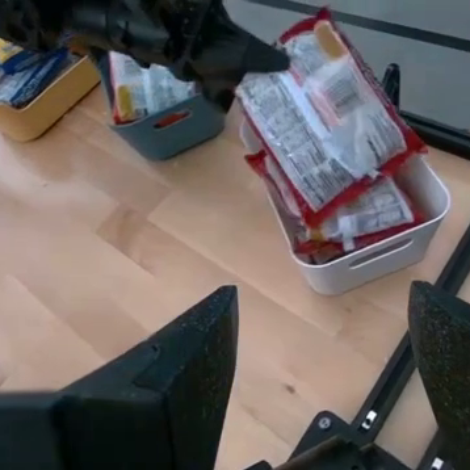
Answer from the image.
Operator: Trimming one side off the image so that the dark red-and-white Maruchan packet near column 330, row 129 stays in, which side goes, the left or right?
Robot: Left.
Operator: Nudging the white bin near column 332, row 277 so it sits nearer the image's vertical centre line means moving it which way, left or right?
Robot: Left.
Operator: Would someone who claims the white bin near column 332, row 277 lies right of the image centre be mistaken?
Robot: No.
